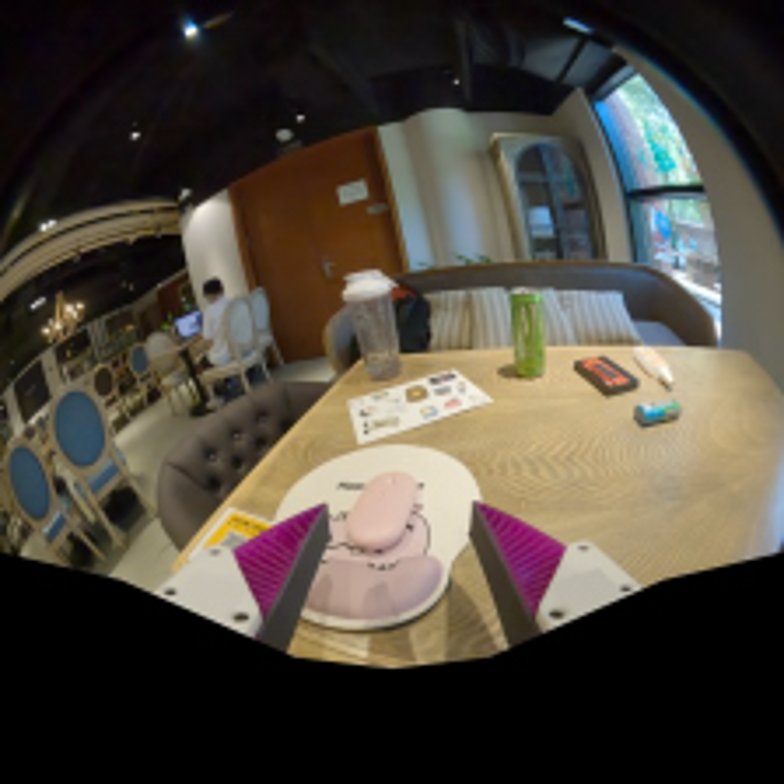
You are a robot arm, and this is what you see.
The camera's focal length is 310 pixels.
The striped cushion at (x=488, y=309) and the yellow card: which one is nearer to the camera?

the yellow card

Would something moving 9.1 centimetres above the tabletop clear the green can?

no

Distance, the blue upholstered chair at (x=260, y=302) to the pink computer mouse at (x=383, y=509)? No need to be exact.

324 centimetres

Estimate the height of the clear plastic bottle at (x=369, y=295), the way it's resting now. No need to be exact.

20 centimetres

